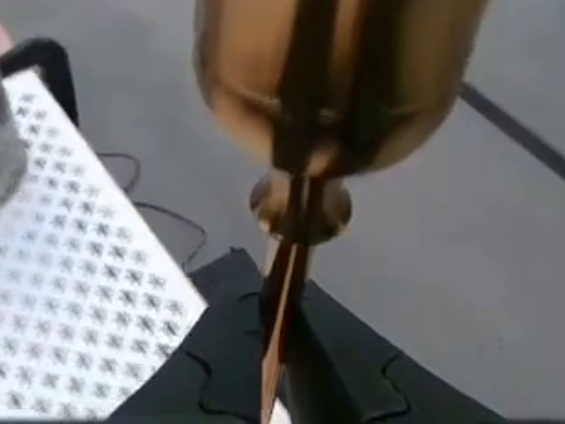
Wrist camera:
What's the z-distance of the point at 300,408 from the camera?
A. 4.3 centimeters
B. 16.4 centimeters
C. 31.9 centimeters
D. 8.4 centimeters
D. 8.4 centimeters
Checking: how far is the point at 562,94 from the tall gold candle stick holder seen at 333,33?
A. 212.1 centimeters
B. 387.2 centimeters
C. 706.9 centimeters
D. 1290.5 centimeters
A. 212.1 centimeters
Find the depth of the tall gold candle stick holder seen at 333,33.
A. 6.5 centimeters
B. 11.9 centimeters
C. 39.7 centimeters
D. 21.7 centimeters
A. 6.5 centimeters
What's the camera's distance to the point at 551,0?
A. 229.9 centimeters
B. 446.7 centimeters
A. 229.9 centimeters
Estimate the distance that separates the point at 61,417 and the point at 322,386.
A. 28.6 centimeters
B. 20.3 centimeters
B. 20.3 centimeters
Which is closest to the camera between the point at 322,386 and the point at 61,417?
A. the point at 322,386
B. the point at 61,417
A. the point at 322,386
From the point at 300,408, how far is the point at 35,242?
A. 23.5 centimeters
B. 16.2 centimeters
A. 23.5 centimeters
